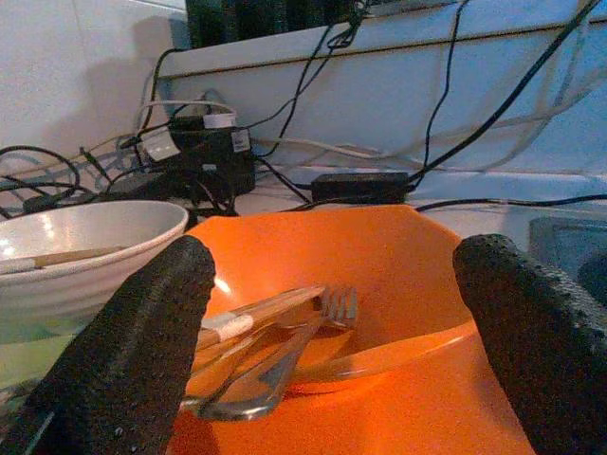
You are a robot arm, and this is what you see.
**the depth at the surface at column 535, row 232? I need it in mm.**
391 millimetres

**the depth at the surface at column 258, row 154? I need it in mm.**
650 millimetres

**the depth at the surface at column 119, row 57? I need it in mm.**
662 millimetres

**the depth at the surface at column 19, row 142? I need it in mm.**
546 millimetres

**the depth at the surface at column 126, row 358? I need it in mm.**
61 millimetres

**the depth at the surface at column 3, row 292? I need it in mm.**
220 millimetres

